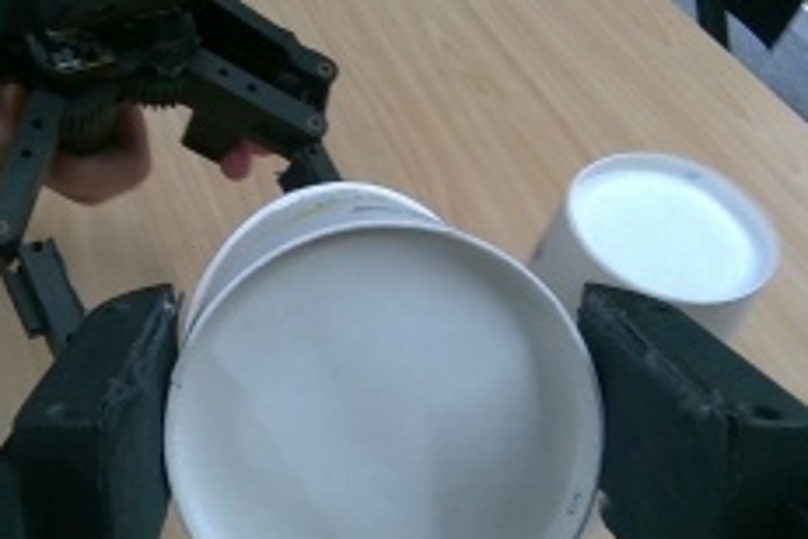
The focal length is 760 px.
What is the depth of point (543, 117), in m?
0.50
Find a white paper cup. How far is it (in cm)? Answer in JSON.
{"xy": [659, 232], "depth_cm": 19.8}
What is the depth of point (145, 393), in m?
0.08
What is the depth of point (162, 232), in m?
0.42
